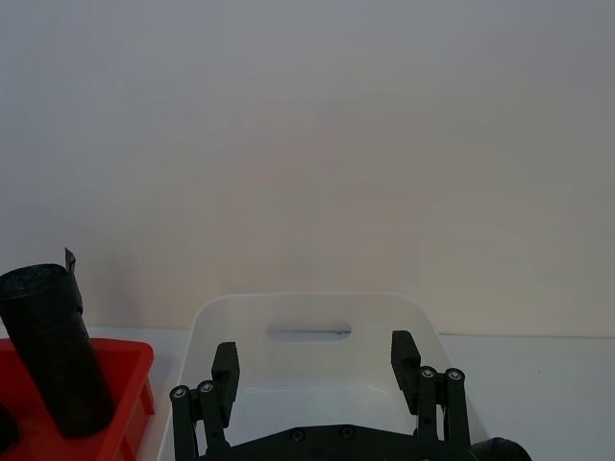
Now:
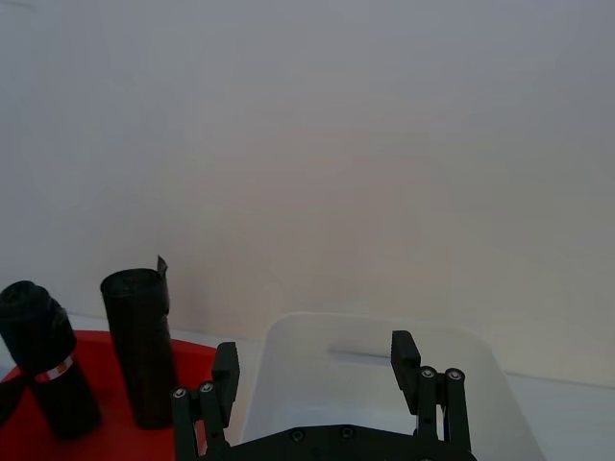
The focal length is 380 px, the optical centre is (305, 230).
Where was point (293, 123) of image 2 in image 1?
[207, 90]
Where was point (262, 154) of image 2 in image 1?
[177, 126]
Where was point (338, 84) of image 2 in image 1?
[251, 45]
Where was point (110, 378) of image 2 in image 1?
[27, 389]
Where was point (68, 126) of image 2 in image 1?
out of view
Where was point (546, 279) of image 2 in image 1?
[478, 239]
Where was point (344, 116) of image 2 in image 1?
[261, 80]
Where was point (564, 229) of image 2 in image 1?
[492, 187]
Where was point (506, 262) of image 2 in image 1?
[440, 225]
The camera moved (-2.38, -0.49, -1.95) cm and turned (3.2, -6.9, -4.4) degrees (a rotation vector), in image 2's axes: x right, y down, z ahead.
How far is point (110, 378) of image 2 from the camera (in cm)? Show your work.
Same point in image 1: (27, 389)
Lens distortion: small
With the camera's turn undone = (27, 389) rotated by (-3.2, 6.9, 4.4) degrees = (75, 382)
Disparity in x = 75 - 110 = -35 px
Pixels from centre = 75 - 305 = -230 px
Depth = (focal length · move right - pixels from centre · move ahead) / disparity = (380 · (-2.38) - (-230) · (-1.95)) / (-35) = (-904.4 - 448.5) / (-35) = -1352.9 / (-35) = 38.7 cm
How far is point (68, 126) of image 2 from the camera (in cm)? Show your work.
Same point in image 1: out of view, so can't triangulate
Estimated depth ≈ 37.1 cm
